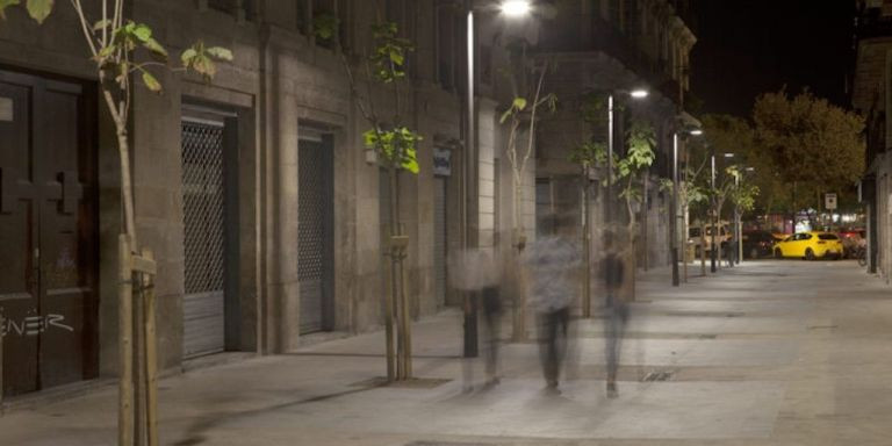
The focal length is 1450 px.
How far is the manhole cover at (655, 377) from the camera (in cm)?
1659.4
